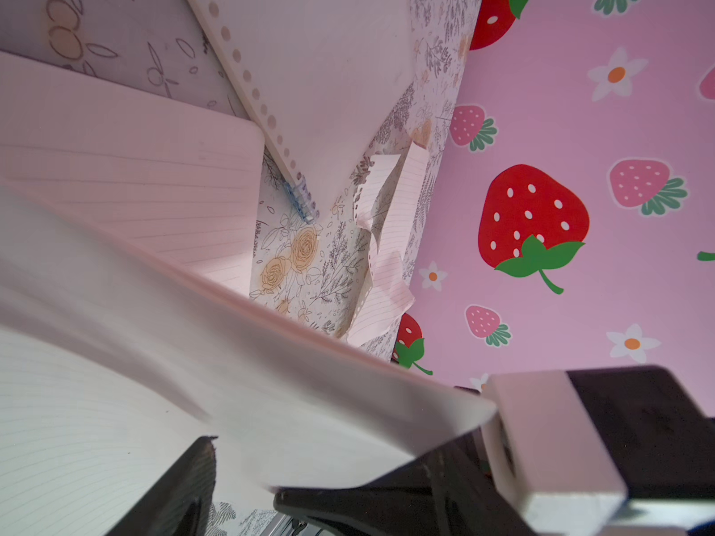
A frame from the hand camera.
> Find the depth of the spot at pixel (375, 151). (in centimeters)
About 30.7 cm.
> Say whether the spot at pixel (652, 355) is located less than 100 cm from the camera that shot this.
Yes.
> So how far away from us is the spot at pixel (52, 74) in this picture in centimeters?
About 9.0 cm.
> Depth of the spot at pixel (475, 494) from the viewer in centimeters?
About 7.4 cm.
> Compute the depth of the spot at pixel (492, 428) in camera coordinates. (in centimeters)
About 9.2 cm.
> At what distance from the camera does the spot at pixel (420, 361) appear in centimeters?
About 72.1 cm.
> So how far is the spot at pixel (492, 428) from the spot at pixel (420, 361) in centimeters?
About 65.9 cm.
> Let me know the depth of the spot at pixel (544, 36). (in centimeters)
About 49.7 cm.
